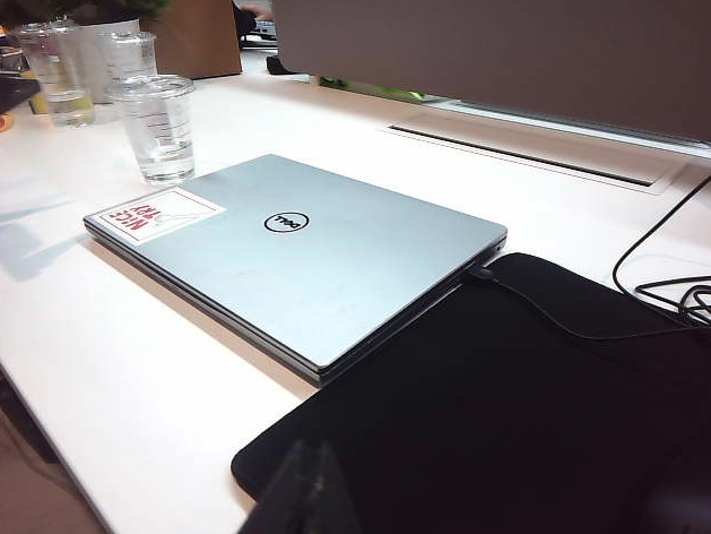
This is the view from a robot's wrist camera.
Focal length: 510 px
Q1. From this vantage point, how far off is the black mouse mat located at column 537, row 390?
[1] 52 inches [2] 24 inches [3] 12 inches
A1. 3

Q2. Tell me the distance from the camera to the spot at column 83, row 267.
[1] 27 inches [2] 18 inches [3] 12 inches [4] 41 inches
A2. 2

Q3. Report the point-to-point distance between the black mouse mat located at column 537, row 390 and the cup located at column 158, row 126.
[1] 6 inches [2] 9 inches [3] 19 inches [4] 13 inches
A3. 3

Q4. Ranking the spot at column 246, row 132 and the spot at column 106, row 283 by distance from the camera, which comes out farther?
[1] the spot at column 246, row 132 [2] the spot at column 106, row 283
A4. 1

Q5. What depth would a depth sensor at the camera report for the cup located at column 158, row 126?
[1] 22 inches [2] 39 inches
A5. 1

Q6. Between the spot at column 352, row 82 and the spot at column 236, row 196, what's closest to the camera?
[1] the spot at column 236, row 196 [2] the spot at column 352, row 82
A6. 1

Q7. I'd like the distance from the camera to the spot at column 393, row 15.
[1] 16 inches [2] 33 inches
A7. 2

